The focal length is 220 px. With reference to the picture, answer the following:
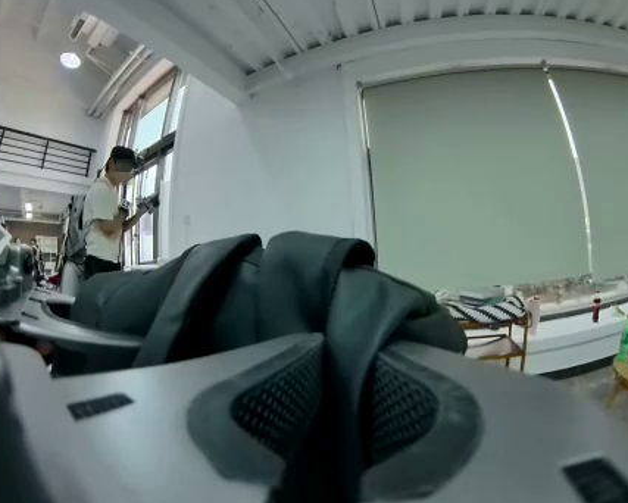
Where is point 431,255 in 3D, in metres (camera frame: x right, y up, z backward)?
(0.890, -0.043, -1.548)

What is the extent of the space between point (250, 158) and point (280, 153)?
1.131 ft

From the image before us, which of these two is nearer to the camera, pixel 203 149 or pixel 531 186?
pixel 531 186

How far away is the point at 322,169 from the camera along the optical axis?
1683mm

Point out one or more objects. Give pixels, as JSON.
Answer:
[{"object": "black strap", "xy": [346, 334]}]

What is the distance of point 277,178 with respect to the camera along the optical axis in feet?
6.138

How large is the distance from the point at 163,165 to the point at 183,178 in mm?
1263

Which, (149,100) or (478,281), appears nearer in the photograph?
(478,281)

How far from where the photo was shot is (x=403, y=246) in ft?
5.365

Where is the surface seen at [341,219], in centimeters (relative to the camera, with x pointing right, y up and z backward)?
(21.0, 23.7, -163.9)

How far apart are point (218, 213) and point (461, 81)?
259.8 cm

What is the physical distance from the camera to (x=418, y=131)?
149.1cm

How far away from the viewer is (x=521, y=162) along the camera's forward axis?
1.161 m

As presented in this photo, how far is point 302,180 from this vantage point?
1.768m

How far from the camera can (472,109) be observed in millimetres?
1271

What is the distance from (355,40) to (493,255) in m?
2.095

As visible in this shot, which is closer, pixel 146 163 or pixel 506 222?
pixel 506 222

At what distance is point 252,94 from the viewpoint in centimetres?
192.8
